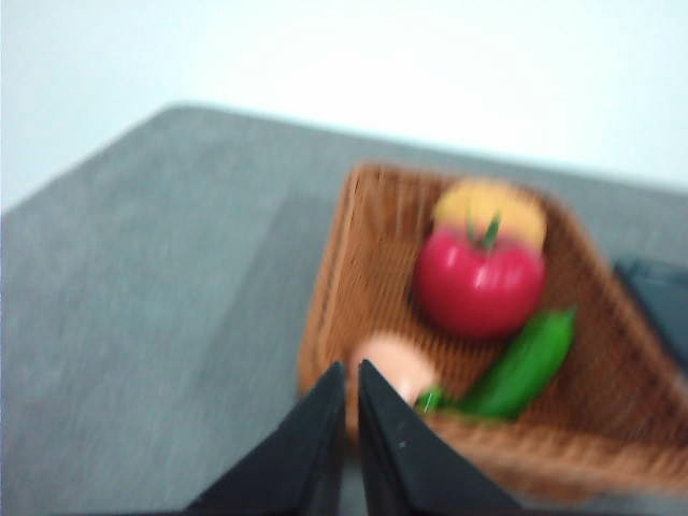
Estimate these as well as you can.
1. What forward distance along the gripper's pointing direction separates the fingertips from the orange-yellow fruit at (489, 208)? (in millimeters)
286 mm.
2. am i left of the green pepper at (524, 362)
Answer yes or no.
Yes.
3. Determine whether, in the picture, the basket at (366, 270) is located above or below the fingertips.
Above.
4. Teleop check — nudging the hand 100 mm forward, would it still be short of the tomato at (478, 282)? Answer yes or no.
Yes.
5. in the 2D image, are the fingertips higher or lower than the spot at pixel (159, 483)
Higher.
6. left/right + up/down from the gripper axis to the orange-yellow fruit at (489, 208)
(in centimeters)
11.2 cm to the right, 3.1 cm down.
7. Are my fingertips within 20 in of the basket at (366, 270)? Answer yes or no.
Yes.
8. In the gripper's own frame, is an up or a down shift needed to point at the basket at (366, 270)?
Down.
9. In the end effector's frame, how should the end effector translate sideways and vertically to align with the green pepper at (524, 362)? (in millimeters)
101 mm to the right, 89 mm down.
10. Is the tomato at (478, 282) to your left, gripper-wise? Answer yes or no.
No.
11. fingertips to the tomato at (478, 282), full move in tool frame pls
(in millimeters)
83 mm to the right, 57 mm down, 193 mm forward.
